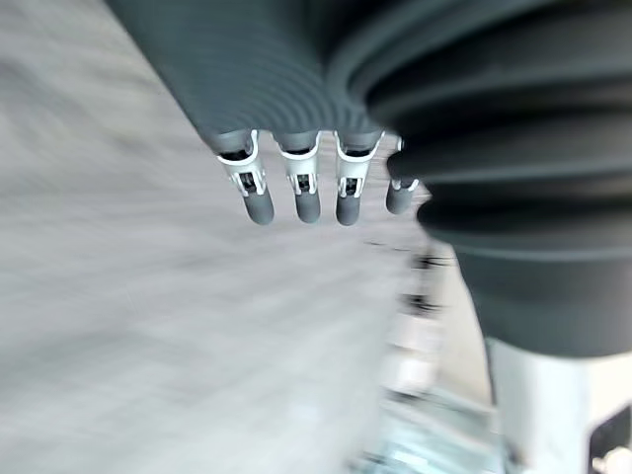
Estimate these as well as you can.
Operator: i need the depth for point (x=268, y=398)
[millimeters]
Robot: 996 millimeters
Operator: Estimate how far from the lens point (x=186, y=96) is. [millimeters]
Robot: 78 millimeters
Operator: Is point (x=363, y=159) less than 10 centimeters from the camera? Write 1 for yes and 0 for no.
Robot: 0
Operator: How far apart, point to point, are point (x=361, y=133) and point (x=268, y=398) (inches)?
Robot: 42.1 inches
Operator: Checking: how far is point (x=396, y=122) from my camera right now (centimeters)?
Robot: 6.8 centimeters
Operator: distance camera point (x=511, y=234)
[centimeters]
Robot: 6.9 centimeters
